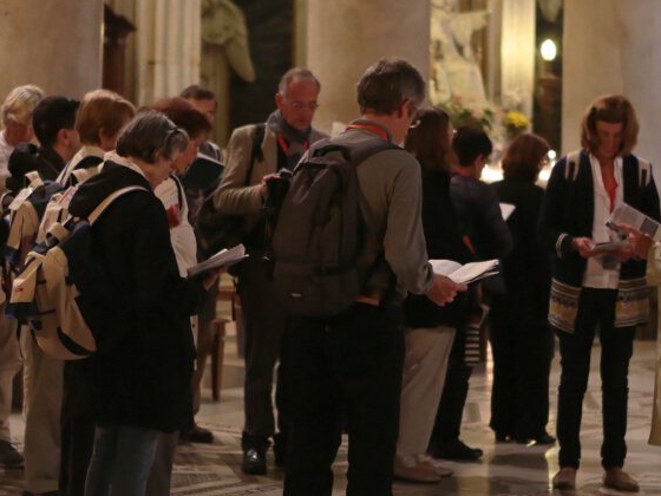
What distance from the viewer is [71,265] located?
6.04 m

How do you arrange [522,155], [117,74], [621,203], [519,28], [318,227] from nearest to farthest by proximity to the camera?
[318,227]
[621,203]
[522,155]
[117,74]
[519,28]

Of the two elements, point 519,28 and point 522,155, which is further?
point 519,28

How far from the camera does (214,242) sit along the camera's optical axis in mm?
8468

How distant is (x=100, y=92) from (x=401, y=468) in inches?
94.0

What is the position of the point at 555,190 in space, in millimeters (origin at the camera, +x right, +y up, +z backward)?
(946, 241, -8349)

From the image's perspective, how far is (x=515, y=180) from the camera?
10062mm

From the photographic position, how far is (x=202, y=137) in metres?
8.30

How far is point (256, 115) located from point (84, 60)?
10127 millimetres

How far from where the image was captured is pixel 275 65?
20.1 m

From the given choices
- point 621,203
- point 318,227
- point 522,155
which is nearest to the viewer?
point 318,227

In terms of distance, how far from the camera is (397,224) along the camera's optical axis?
5812 millimetres

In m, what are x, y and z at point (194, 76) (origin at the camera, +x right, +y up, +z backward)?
(-1.19, 1.50, -17.26)

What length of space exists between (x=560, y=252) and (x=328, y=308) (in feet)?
8.69

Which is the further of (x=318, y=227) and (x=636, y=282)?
(x=636, y=282)

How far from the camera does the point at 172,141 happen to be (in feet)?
20.3

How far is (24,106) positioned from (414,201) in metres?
3.29

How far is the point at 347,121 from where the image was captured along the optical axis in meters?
11.6

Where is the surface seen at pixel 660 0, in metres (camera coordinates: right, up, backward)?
(2.36, 1.77, -14.26)

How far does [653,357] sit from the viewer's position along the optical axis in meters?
14.3

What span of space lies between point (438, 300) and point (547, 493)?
2.40 metres

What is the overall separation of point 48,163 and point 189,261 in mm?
1225

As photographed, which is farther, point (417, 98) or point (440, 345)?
point (440, 345)
